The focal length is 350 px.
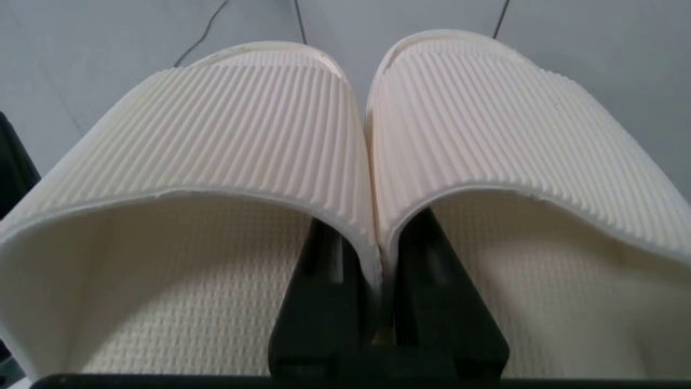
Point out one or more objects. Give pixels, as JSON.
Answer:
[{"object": "cream foam slippers", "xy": [270, 119]}]

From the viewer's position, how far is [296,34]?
17.86 inches
